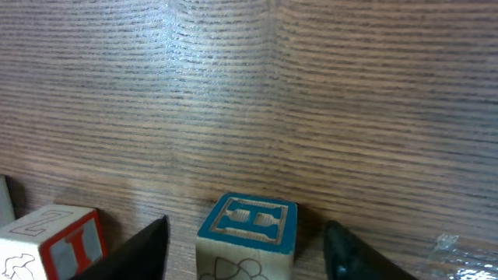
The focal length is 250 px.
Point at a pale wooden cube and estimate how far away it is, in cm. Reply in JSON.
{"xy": [246, 236], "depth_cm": 7.8}
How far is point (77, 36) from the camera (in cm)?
10.2
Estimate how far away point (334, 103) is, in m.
0.084
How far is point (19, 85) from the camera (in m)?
0.117
